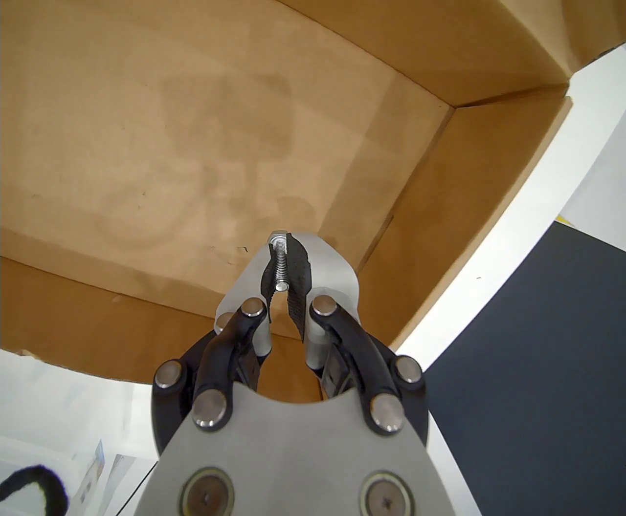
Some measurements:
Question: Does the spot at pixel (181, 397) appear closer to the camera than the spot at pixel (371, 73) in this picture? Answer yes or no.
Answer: yes

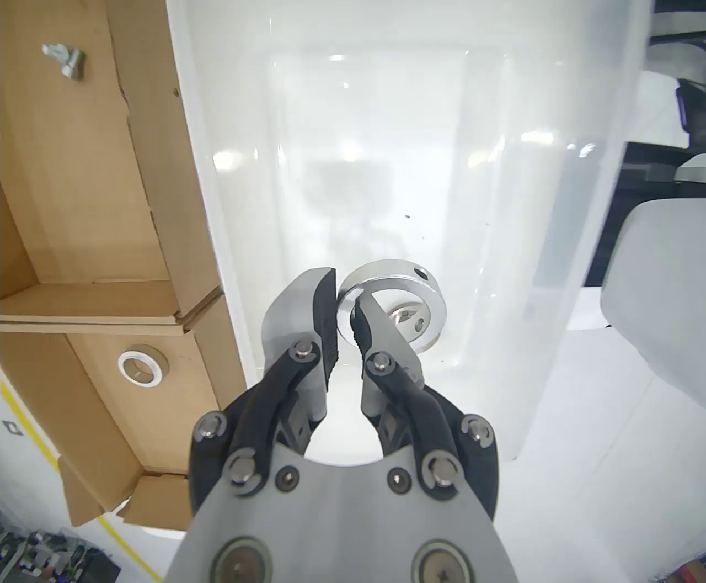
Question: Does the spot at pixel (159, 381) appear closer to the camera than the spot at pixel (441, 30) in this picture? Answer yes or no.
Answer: no

